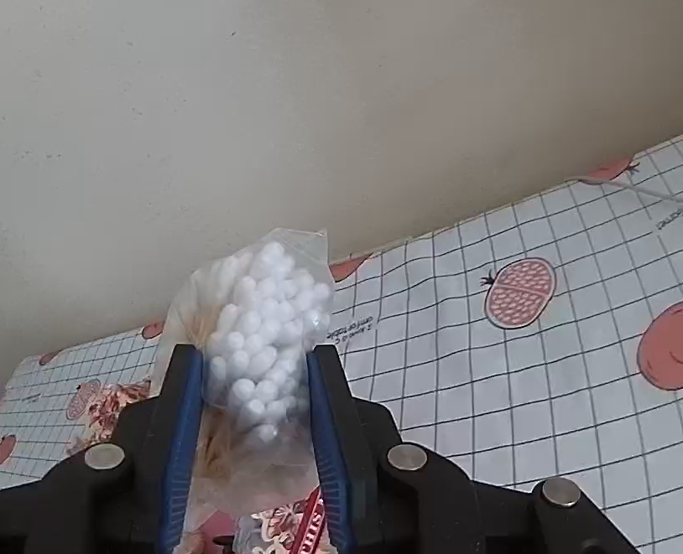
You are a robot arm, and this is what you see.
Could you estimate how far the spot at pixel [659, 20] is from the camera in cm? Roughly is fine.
About 38 centimetres

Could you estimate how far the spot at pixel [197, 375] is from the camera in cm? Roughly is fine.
About 11 centimetres

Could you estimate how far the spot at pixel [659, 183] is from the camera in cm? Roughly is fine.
About 39 centimetres

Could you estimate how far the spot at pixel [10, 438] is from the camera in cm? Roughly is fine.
About 68 centimetres

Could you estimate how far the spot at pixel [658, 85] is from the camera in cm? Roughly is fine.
About 43 centimetres

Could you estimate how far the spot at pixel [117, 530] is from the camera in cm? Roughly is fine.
About 6 centimetres

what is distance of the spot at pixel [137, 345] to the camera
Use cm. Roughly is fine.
About 68 centimetres

